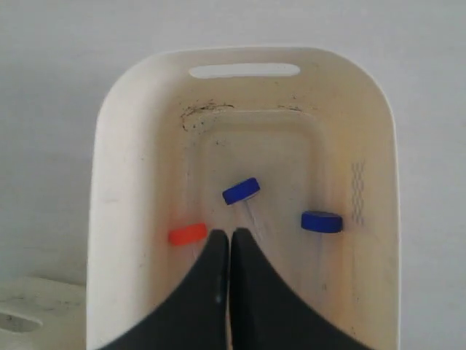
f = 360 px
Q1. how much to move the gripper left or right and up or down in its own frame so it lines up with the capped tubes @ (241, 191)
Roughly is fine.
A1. 1 cm to the right and 7 cm down

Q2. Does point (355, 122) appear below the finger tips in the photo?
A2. no

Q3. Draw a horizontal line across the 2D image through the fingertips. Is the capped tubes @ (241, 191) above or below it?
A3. above

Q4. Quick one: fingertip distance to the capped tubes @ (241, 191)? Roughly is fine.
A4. approximately 20 cm

